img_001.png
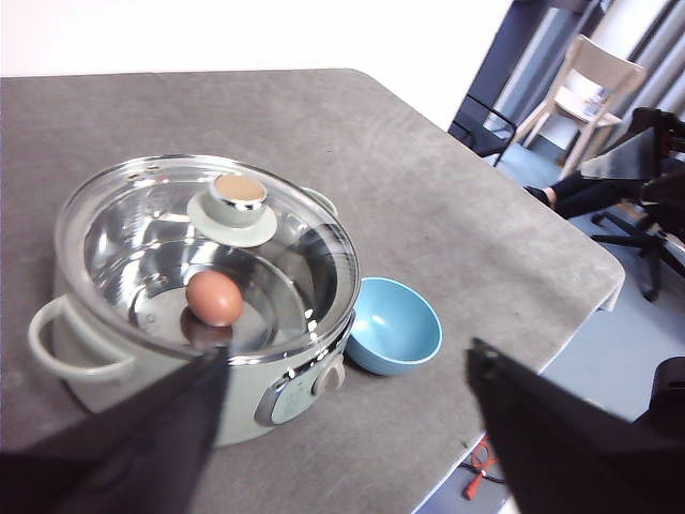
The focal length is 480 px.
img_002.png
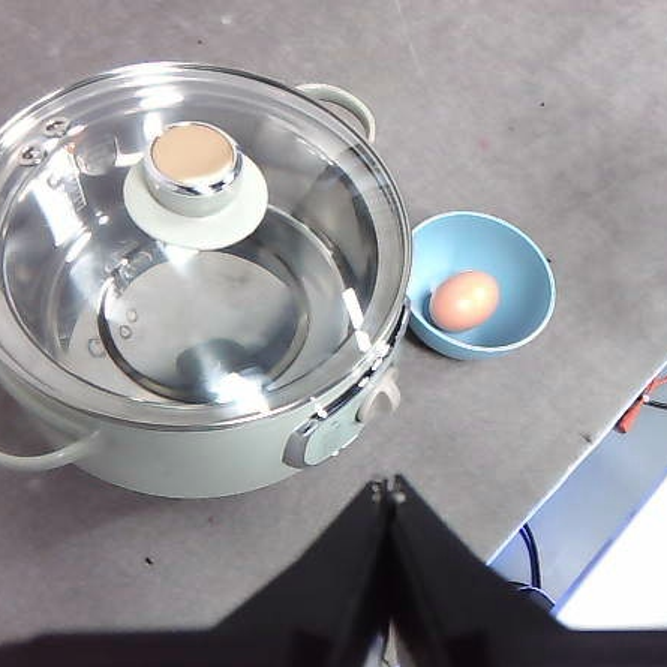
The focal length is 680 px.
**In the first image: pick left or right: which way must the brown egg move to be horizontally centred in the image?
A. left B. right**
B. right

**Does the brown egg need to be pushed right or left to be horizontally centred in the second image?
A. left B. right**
A. left

